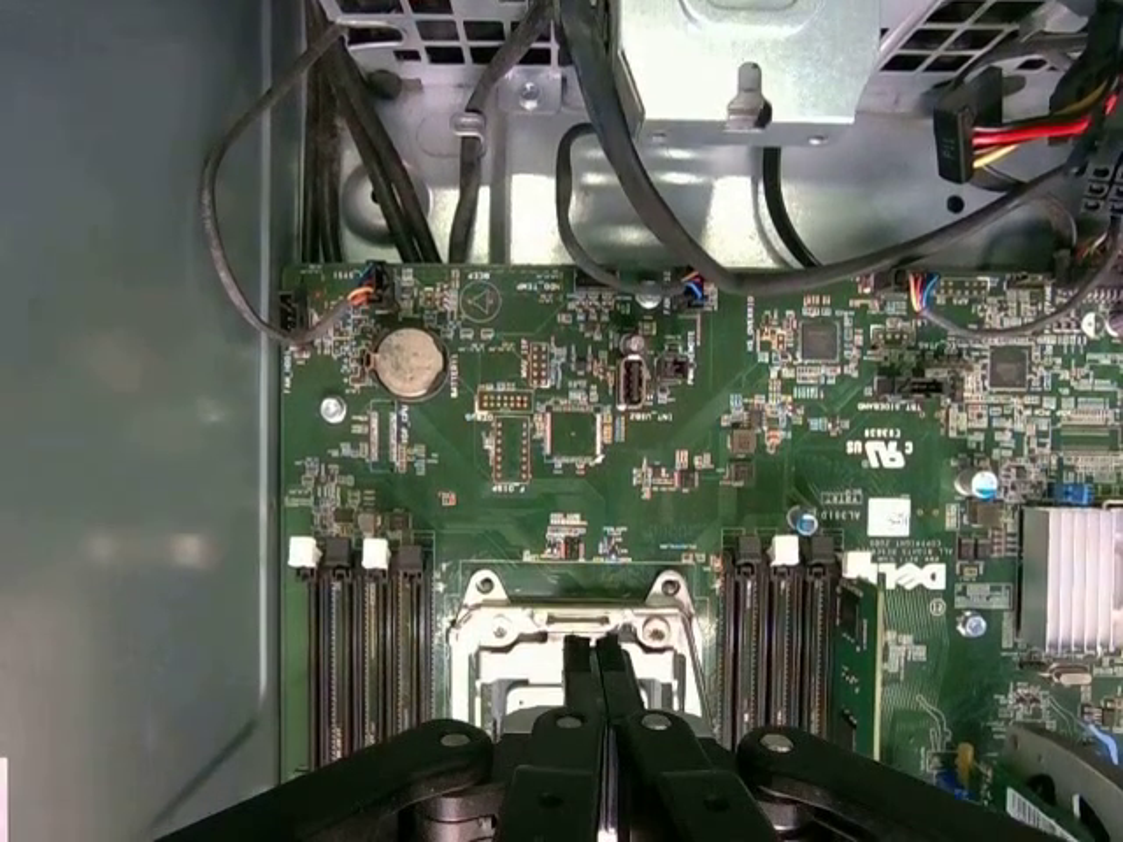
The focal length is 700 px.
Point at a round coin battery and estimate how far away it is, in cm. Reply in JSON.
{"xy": [407, 360], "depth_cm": 20.7}
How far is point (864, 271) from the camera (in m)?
0.202
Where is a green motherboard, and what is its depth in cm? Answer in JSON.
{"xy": [579, 441], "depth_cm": 21.4}
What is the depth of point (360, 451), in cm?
21.3
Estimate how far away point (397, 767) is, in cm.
10.1
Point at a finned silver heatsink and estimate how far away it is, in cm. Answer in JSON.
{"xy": [1069, 581], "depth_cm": 20.4}
